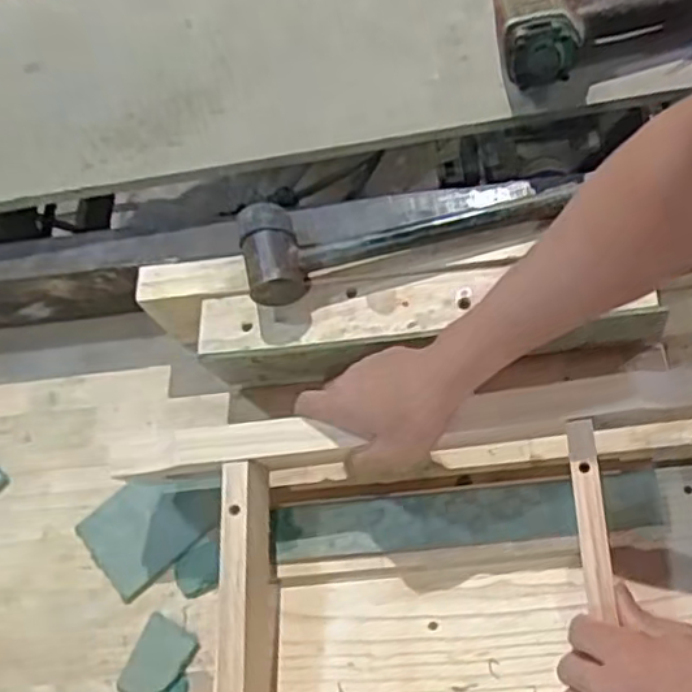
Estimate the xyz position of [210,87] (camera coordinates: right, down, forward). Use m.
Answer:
(-0.113, -0.232, 0.763)

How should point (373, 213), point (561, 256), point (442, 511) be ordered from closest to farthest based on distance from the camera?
point (561, 256) → point (442, 511) → point (373, 213)

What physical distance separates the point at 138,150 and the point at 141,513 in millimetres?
324

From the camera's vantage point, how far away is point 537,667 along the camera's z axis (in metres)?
0.541

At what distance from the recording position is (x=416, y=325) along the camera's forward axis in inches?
25.67

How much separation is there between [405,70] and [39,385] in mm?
468

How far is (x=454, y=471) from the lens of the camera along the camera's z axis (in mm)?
658

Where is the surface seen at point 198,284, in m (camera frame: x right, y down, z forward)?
(-0.122, -0.050, 0.725)

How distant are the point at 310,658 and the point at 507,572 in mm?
173

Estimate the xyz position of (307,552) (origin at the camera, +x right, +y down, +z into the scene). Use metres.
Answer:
(-0.027, 0.174, 0.629)

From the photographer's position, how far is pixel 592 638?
0.454 meters

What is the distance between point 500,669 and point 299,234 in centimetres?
41.5

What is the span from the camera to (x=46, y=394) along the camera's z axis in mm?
813

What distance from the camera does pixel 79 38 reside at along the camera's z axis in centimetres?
83.2

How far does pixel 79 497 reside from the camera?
2.463 ft

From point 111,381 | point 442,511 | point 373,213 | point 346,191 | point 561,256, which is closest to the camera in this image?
point 561,256

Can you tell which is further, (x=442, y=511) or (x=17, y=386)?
(x=17, y=386)

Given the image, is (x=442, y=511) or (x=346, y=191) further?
(x=346, y=191)

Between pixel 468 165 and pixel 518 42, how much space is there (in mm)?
140

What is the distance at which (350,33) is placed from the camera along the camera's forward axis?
2.501 feet

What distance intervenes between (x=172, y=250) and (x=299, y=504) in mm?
263

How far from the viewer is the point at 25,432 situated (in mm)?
794

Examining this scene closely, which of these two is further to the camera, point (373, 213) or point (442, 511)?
point (373, 213)
